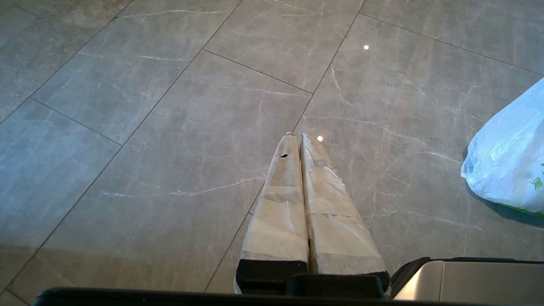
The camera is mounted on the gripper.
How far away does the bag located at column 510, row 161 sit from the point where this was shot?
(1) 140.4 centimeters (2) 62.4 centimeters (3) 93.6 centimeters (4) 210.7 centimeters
(2) 62.4 centimeters
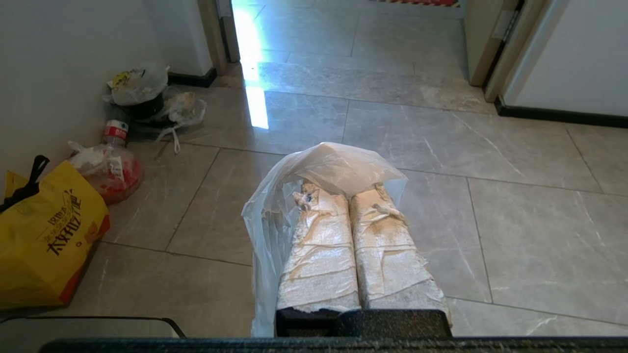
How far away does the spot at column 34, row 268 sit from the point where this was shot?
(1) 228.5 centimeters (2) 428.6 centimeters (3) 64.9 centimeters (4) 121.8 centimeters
(3) 64.9 centimeters
